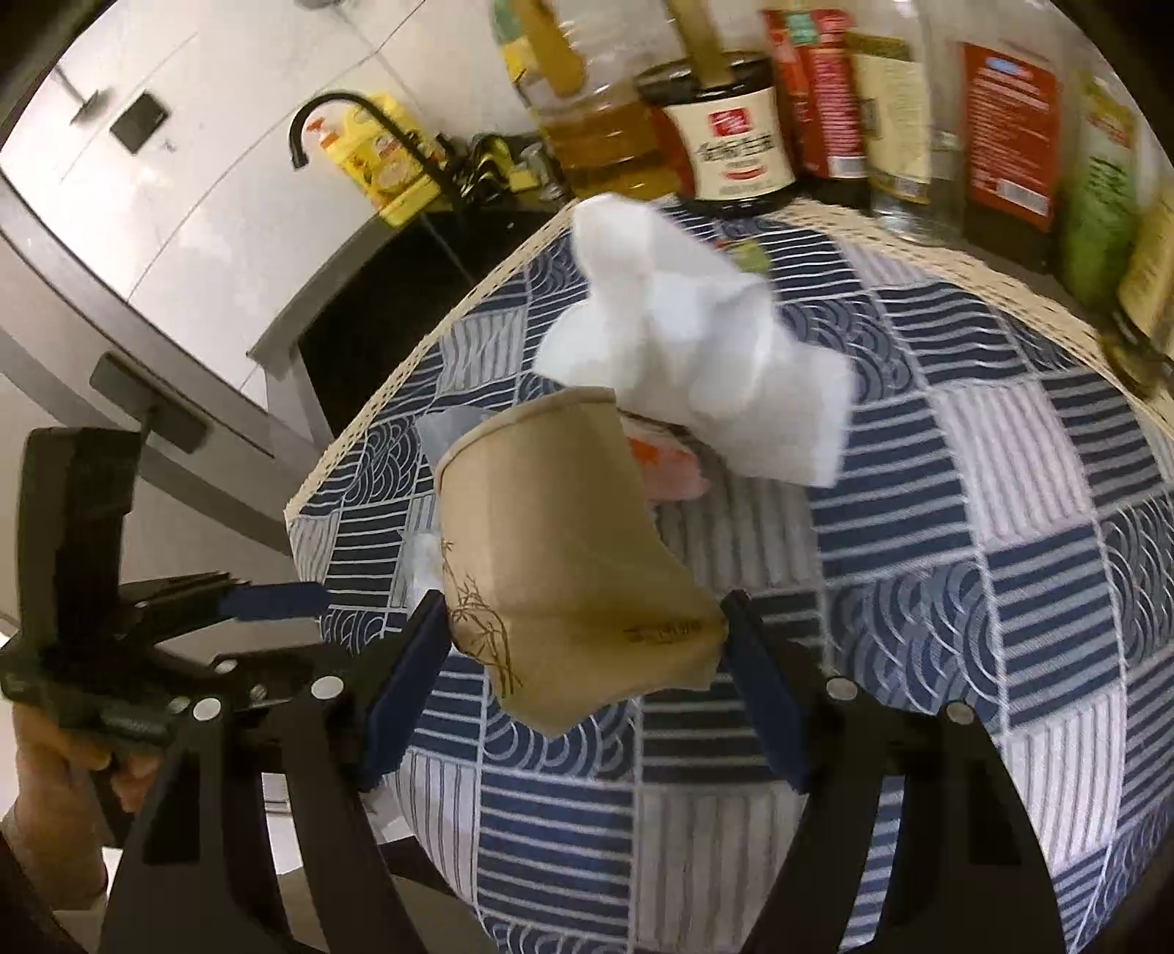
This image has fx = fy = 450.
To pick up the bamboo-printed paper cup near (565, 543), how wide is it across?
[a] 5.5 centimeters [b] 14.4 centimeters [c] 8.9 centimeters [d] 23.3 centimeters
a

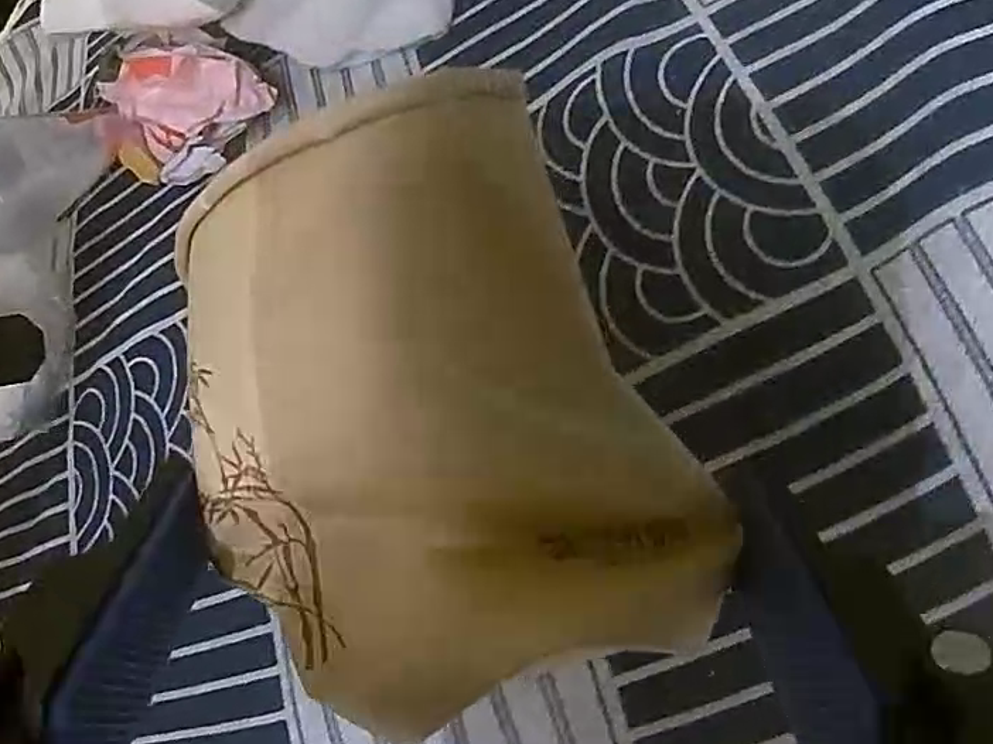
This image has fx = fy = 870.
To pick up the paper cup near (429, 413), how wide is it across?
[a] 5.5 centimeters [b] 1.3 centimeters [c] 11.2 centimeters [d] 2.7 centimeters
a

